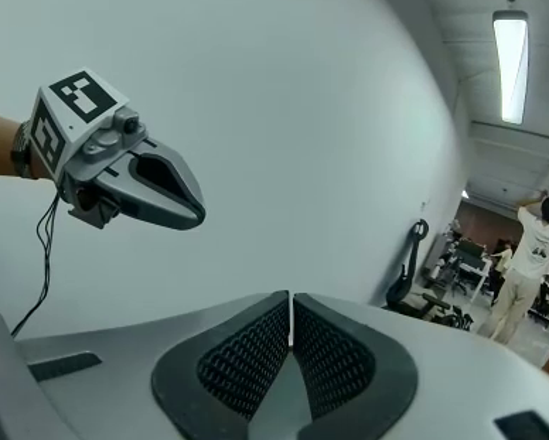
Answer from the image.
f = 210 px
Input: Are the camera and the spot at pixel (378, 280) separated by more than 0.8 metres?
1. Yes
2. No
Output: 1
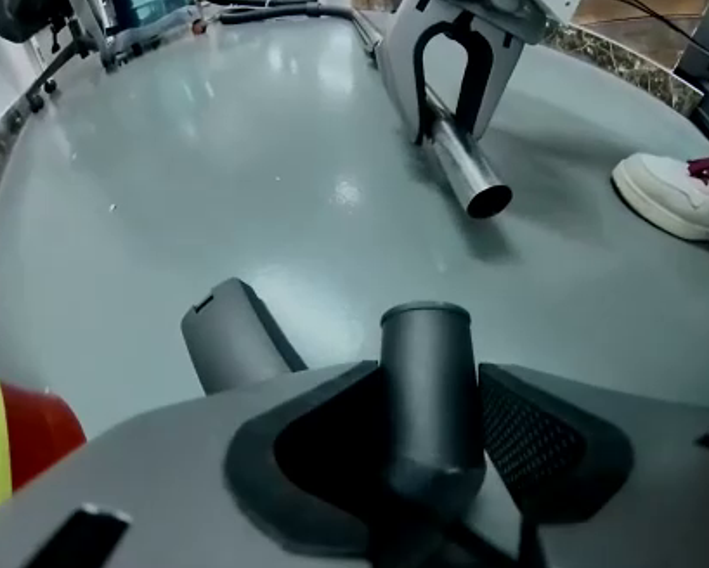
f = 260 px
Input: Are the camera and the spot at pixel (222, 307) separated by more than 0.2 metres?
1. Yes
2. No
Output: 2
